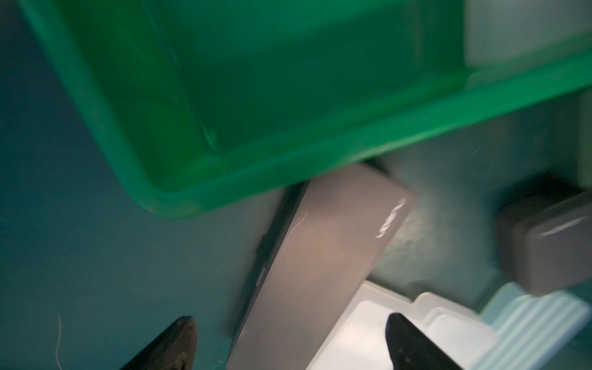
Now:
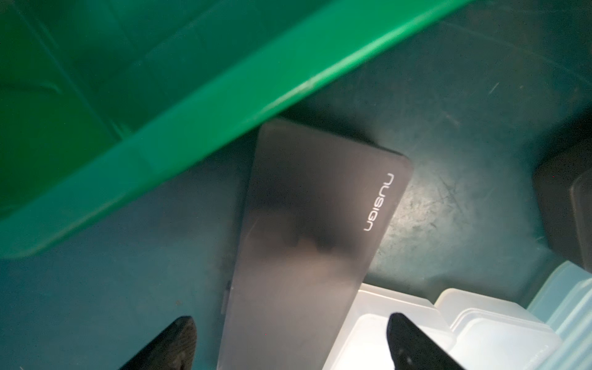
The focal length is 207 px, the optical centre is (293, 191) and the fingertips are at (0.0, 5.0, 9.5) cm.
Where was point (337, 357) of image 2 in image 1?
[337, 333]
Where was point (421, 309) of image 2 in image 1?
[404, 303]
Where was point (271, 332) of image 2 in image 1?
[291, 305]
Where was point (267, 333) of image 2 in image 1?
[288, 305]
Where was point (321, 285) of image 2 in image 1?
[337, 273]
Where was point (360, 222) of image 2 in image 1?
[374, 231]
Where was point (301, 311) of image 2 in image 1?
[319, 291]
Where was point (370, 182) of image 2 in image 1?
[387, 203]
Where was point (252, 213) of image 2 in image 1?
[303, 211]
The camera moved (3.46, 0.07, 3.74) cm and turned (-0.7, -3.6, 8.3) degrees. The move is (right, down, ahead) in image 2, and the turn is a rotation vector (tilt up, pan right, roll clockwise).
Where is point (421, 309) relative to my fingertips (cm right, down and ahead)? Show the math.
Same point in image 1: (404, 303)
Lens distortion: small
Without the rotation = (404, 303) rotated by (0.7, 3.6, -8.3) degrees = (436, 285)
Shift in y = 285 - 309 = -24 px
Pixels from centre = 285 - 191 = 94 px
Depth = (focal length * move down - pixels from centre * move ahead) / shift = (207 * 0.07 - 94 * 3.74) / (-24) = (14.49 - 351.56) / (-24) = -337.07 / (-24) = 14.0 cm
Right of the camera: about 8.6 cm
Down from the camera: about 7.4 cm
Offset = (right, down, depth) - fingertips = (8.6, 7.4, 14.0) - (0.0, 5.0, 9.5) = (8.6, 2.4, 4.5) cm
Between the fingers? no
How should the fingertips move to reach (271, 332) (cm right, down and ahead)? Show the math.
Same point in image 1: (291, 305)
Lens distortion: small
Without the rotation = (291, 305) rotated by (0.7, 3.6, -8.3) degrees = (320, 300)
Shift in x = 320 - 271 = 49 px
Pixels from centre = 320 - 293 = 27 px
Depth = (focal length * move right - pixels from centre * move ahead) / shift = (207 * 3.46 - 27 * 3.74) / 49 = (716.22 - 100.98) / 49 = 615.24 / 49 = 12.6 cm
Right of the camera: about -1.3 cm
Down from the camera: about 8.0 cm
Offset = (right, down, depth) - fingertips = (-1.3, 8.0, 12.6) - (0.0, 5.0, 9.5) = (-1.3, 3.0, 3.1) cm
Between the fingers? no
